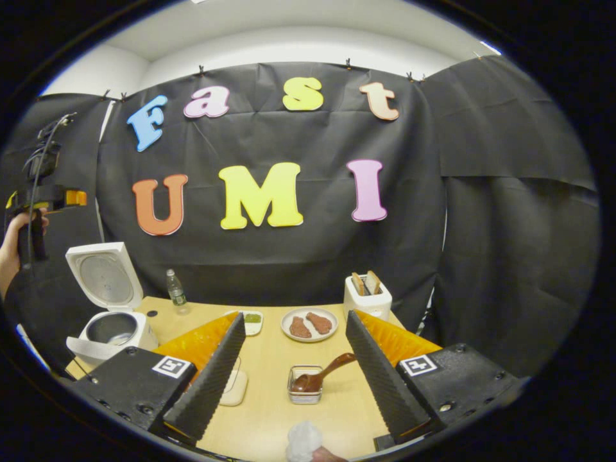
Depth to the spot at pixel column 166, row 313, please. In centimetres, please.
About 66.2cm
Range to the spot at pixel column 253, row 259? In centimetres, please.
About 85.7cm
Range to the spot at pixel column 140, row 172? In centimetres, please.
About 70.5cm
